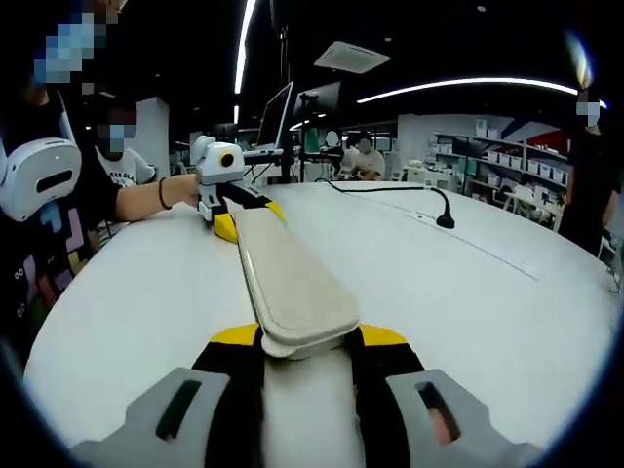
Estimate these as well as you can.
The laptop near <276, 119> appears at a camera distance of 63.7 cm.
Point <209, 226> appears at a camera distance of 30.5 cm.
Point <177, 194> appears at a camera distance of 33.2 cm.
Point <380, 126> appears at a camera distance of 511.6 cm.
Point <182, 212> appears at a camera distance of 39.9 cm.
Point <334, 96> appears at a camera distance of 154.6 cm.
